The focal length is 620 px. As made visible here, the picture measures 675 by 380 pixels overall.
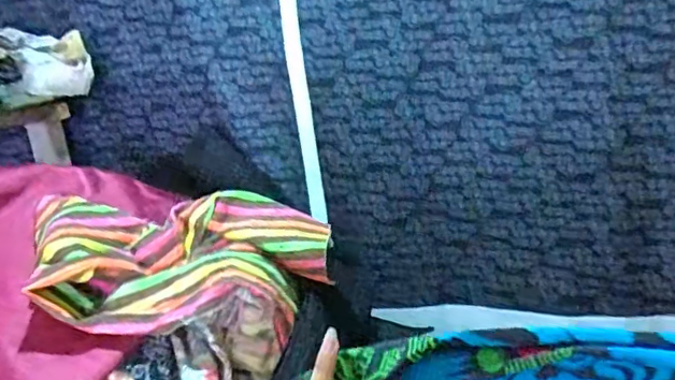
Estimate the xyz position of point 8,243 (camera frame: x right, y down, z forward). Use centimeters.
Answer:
(-41.4, 6.7, 77.9)

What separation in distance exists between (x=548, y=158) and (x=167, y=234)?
618 mm

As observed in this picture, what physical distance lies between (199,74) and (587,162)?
0.677 metres

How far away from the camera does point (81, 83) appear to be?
1.121m

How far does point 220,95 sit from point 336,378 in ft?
2.564

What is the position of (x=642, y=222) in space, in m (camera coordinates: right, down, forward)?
(0.493, 0.053, 1.003)

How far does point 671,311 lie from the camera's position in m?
1.035

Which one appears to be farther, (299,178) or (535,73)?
(299,178)

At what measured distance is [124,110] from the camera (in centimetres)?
122.7

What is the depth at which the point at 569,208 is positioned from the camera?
102.3cm

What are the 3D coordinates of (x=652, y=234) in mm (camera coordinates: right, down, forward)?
(512, 72, 1006)

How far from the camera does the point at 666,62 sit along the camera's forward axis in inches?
36.76

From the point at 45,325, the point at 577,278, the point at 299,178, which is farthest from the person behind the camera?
the point at 299,178

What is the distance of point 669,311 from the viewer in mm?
1036

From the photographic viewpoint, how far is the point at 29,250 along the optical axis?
77.8 centimetres

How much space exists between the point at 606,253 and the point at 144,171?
0.888m

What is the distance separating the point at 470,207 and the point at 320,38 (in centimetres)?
39.2

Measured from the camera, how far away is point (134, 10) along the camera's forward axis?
1.141m

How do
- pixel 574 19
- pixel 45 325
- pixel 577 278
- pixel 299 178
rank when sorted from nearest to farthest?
pixel 45 325 < pixel 574 19 < pixel 577 278 < pixel 299 178

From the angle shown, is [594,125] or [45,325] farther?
[594,125]

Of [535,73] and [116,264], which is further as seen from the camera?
[535,73]

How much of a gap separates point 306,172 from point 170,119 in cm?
28.4

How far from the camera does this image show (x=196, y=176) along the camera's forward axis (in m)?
1.208
